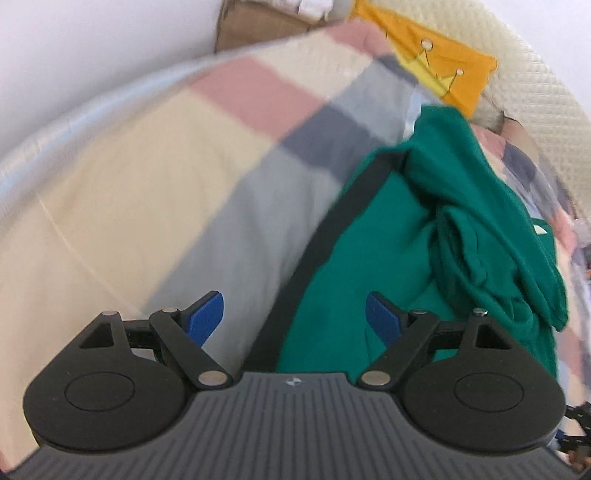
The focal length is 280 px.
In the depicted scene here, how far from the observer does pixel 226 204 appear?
0.890 ft

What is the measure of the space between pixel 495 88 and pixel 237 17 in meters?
1.176

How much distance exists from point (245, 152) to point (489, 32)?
1267 mm

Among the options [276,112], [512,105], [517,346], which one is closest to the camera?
[517,346]

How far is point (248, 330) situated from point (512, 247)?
0.384 m

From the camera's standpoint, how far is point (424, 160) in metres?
0.383

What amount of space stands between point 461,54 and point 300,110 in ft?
3.031

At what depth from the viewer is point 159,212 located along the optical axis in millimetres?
237

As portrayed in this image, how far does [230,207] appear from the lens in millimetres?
271

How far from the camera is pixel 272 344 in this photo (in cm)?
20.9

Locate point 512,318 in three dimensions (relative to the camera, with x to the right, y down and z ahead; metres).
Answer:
(0.289, 0.116, 0.274)

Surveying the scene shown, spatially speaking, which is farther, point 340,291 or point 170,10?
point 170,10

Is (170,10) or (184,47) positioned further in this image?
(184,47)

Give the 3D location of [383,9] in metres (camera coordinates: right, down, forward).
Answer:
(0.373, -0.954, 0.855)

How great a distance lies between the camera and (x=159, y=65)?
0.860m

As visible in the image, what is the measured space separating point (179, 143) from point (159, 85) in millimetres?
147

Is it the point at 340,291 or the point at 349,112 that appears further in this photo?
the point at 349,112

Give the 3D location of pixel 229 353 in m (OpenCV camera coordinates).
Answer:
(-0.052, 0.093, 0.195)

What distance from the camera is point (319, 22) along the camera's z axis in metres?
0.870

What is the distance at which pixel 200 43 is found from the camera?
95.4 centimetres

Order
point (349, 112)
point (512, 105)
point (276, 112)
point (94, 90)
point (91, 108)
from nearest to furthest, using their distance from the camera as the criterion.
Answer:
1. point (91, 108)
2. point (276, 112)
3. point (349, 112)
4. point (94, 90)
5. point (512, 105)

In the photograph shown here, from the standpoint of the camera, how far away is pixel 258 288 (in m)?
0.235

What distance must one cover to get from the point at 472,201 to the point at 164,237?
40.1cm
